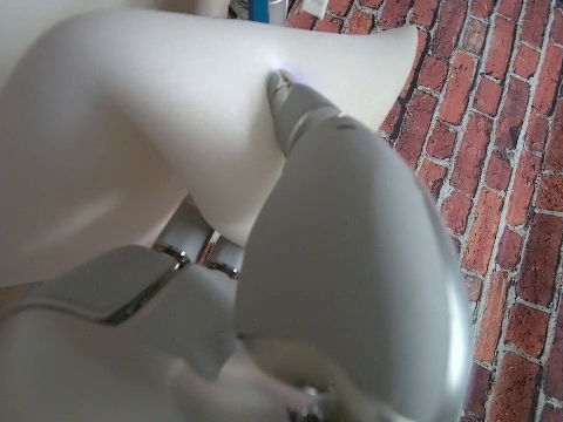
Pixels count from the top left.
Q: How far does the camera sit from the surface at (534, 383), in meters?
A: 0.476
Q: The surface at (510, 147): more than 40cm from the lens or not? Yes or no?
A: Yes
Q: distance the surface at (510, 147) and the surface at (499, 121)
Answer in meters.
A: 0.062
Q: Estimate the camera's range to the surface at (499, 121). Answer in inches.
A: 24.0
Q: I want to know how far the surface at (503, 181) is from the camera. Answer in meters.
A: 0.579
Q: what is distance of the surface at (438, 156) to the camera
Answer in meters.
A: 0.583
